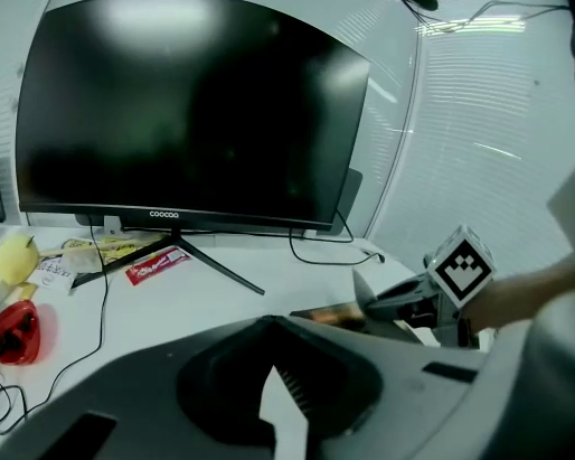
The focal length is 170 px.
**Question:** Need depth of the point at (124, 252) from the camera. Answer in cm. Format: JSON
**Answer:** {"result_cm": 23.4}

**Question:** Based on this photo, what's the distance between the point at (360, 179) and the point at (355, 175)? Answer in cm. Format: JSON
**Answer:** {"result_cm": 3.6}

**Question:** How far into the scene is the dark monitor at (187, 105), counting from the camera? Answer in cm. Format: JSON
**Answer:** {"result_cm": 17.3}

